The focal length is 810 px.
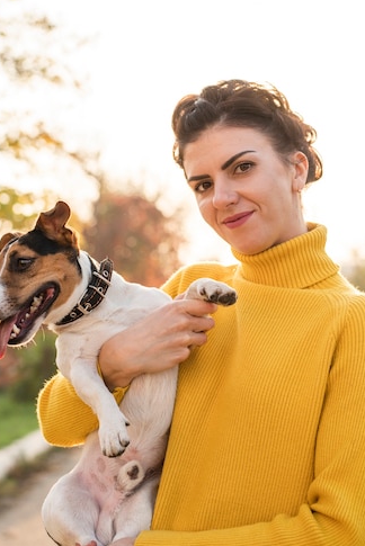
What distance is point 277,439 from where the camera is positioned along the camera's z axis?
2.22 m

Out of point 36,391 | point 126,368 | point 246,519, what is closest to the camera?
point 246,519

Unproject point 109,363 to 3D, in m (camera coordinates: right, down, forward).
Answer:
(-0.24, 0.30, 2.70)

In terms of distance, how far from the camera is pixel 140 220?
24779 millimetres

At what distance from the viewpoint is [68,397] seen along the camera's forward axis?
2.77 m

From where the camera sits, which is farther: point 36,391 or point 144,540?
point 36,391

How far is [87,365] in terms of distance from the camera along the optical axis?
2.76 m

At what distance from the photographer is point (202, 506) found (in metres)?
2.27

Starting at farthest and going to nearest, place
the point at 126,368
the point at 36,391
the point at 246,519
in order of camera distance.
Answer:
the point at 36,391 > the point at 126,368 > the point at 246,519

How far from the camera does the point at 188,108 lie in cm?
252

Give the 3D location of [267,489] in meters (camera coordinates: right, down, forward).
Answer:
(0.23, 0.59, 2.22)

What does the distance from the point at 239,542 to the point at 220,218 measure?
0.92 m

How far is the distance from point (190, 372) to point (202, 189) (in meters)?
0.58

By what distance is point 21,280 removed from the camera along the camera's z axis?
2.84 m

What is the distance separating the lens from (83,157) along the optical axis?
34.3 ft

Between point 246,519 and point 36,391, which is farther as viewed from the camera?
point 36,391

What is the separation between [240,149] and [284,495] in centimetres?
99

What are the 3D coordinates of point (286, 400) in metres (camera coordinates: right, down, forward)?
(0.28, 0.35, 2.21)

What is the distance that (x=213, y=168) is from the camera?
2407 mm

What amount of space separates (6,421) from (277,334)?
44.5 ft

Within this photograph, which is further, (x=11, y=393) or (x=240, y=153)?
(x=11, y=393)

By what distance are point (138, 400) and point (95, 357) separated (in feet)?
0.75

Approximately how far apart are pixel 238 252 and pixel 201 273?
0.87ft
